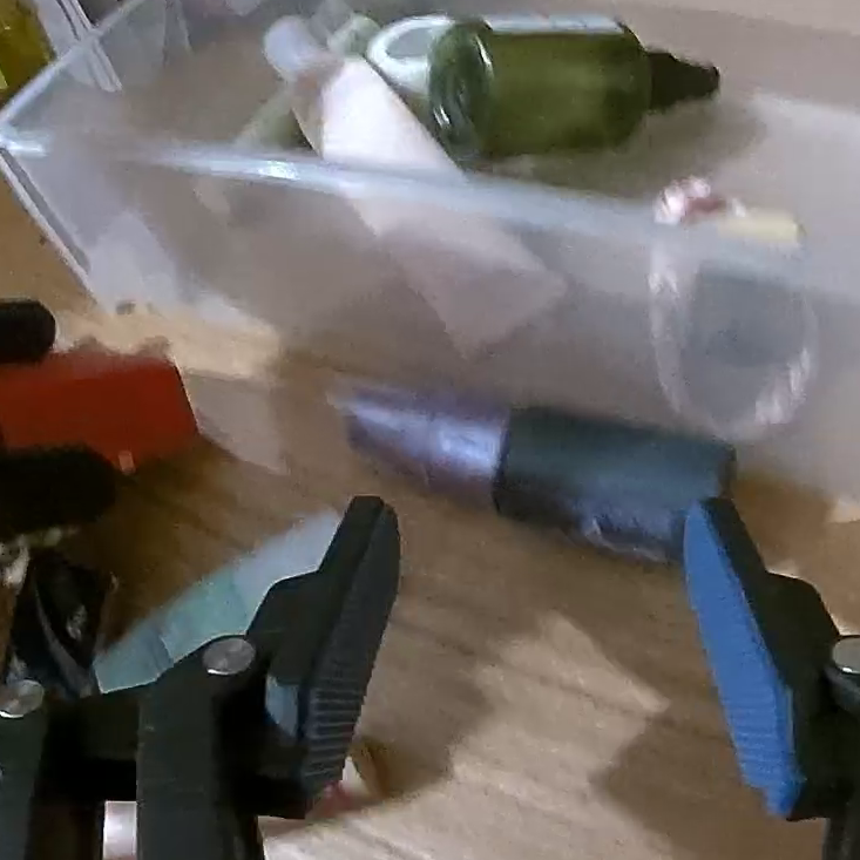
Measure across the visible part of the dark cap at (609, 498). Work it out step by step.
Real size: about 2.5 cm
Endpoints: (599, 547), (627, 422)
Size in the image = sqrt((627 - 599)^2 + (547 - 422)^2) = 128 px
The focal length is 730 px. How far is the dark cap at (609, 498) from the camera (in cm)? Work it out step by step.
Depth = focal length * real size / size in the image = 730 * 2.5 / 128 = 14.3 cm
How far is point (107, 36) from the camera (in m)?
0.179
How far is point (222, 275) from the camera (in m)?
0.169
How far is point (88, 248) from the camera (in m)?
0.187
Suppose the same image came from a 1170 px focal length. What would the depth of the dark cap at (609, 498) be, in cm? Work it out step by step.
Depth = focal length * real size / size in the image = 1170 * 2.5 / 128 = 22.9 cm
